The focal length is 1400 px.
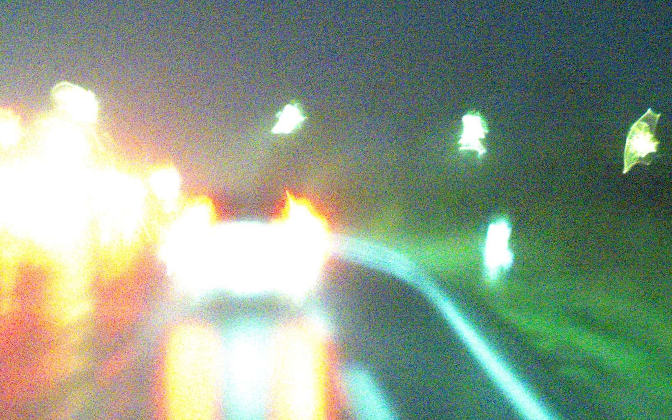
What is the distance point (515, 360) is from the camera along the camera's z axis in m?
11.9

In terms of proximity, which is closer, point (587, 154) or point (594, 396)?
point (594, 396)

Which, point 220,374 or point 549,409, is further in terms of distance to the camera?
point 220,374

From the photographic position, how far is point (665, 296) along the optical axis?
19507 millimetres

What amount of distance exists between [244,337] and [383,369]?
4883 mm

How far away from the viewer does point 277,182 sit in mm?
15849

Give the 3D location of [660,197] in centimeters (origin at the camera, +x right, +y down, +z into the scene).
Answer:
(605, -22, 2612)

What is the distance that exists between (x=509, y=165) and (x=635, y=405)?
32.7m

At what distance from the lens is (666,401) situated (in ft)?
34.7

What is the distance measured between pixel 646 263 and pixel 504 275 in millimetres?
3718

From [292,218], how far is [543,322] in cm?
308

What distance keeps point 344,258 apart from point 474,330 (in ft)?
5.90

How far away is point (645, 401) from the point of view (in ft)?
34.2

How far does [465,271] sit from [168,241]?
9979mm

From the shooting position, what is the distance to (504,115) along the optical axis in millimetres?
42984

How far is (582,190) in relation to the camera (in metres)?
32.6

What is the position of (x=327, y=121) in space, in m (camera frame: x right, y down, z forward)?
(-0.37, -3.79, 60.17)

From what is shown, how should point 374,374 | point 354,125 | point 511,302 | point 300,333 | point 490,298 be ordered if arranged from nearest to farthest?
1. point 374,374
2. point 300,333
3. point 511,302
4. point 490,298
5. point 354,125

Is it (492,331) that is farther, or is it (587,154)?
(587,154)

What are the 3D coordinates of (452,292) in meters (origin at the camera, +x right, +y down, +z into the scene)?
(1.64, 1.16, 19.72)

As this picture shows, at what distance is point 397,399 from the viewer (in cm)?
1009

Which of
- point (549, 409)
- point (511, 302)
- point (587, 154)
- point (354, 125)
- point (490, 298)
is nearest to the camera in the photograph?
point (549, 409)

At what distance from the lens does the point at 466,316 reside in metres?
16.6
